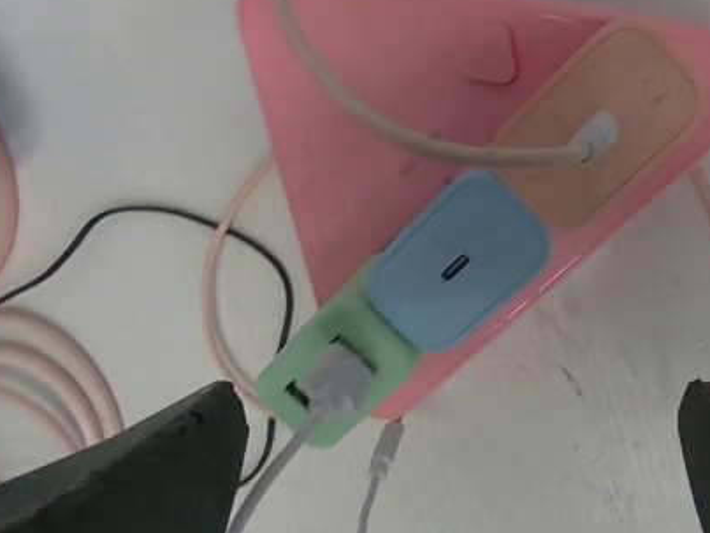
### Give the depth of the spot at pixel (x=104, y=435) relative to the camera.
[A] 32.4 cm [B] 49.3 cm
A

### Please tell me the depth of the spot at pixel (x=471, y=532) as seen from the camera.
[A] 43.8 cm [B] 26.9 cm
B

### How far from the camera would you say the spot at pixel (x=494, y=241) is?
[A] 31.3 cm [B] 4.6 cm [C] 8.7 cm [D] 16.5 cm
D

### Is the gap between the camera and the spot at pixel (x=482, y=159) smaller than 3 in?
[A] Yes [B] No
B

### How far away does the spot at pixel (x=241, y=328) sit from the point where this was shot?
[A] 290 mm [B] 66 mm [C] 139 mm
A

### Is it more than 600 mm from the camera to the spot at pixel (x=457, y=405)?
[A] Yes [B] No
B

